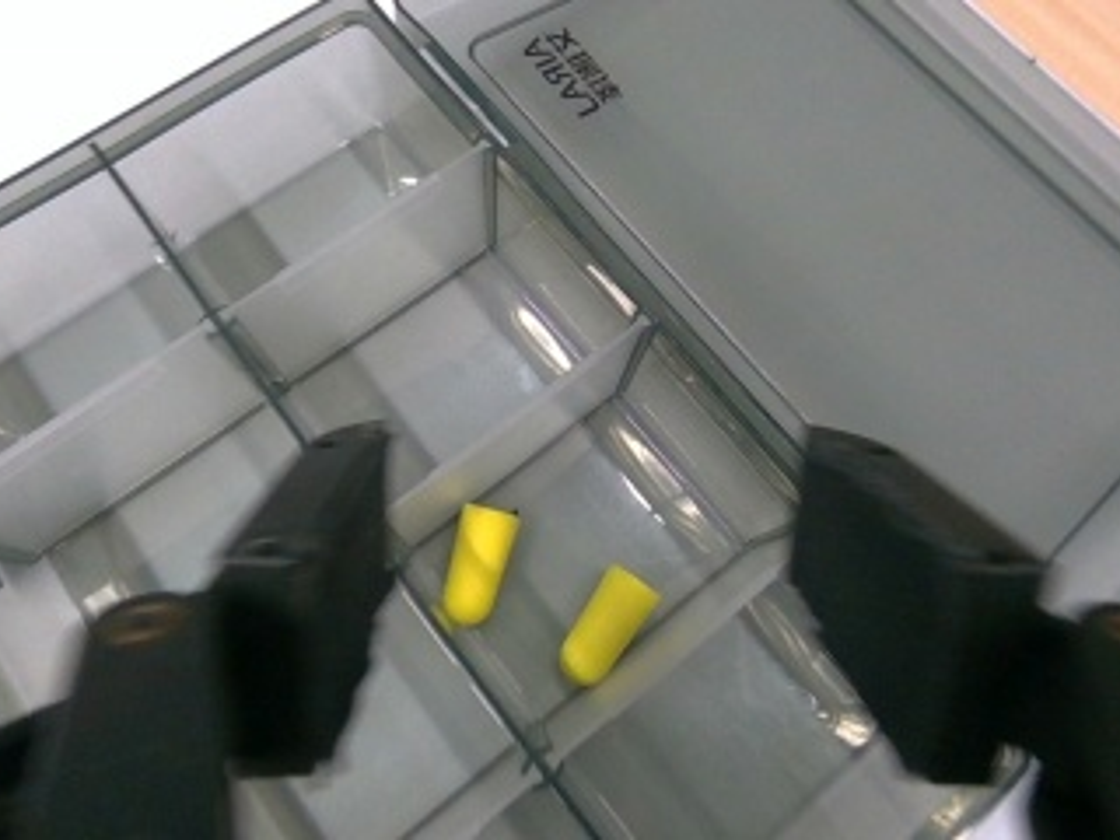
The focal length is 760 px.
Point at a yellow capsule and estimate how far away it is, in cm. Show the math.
Position in the image: (624, 603)
Edge pixels: (571, 678), (637, 579)
Apparent size = sqrt((637 - 571)^2 + (678 - 579)^2) = 119 px
Real size: about 2.4 cm
Depth = focal length * real size / apparent size = 760 * 2.4 / 119 = 15.3 cm
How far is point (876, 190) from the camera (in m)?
0.190
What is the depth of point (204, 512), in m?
0.169
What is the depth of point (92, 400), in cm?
13.4
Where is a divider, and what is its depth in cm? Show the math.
Position in the image: (330, 299)
Edge pixels: (260, 345), (485, 197)
Apparent size = sqrt((485 - 260)^2 + (345 - 197)^2) = 269 px
Real size: about 5.7 cm
Depth = focal length * real size / apparent size = 760 * 5.7 / 269 = 16.1 cm
